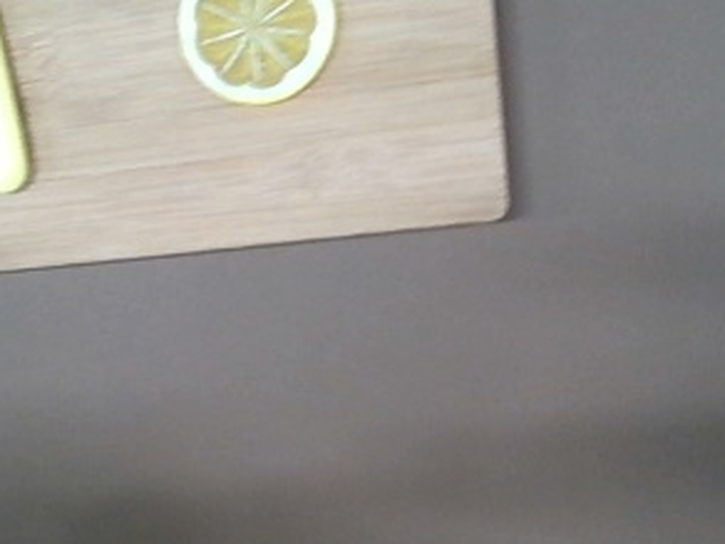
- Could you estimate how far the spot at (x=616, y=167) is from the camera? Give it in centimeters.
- Roughly 37.2 centimeters
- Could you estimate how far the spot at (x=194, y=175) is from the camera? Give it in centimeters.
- Roughly 38.1 centimeters
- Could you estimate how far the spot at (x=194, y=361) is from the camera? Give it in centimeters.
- Roughly 40.4 centimeters
